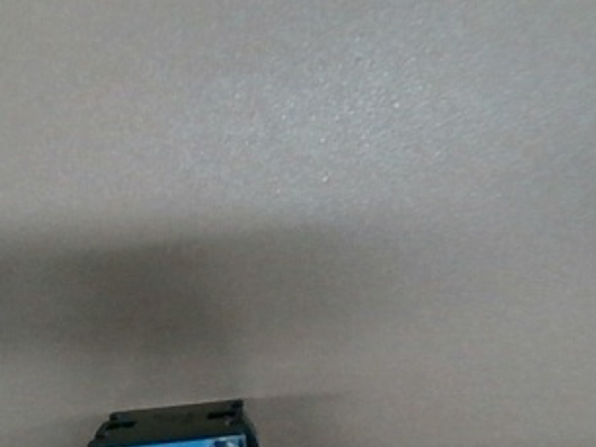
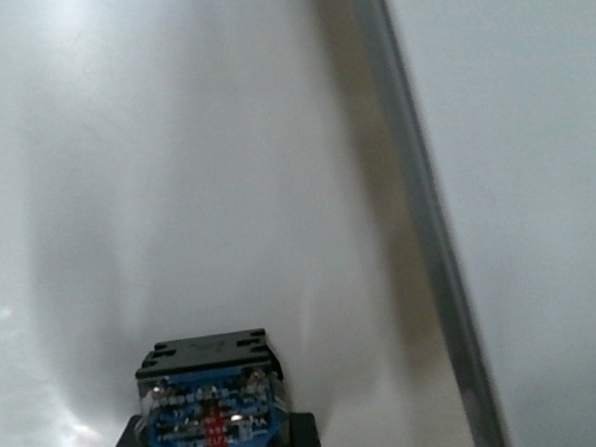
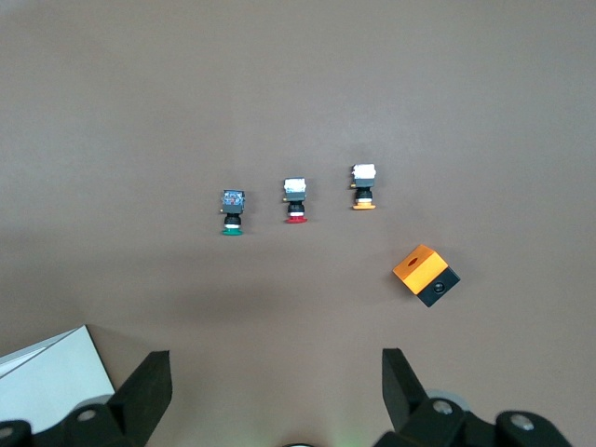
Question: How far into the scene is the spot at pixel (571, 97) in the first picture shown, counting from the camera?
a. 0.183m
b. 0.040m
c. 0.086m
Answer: a. 0.183m

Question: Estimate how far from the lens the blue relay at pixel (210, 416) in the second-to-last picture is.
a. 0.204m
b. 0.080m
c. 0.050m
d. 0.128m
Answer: d. 0.128m

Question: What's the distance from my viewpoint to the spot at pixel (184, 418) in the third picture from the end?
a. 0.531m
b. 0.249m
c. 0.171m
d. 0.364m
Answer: c. 0.171m

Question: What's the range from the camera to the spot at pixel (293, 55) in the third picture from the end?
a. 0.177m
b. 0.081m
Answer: a. 0.177m

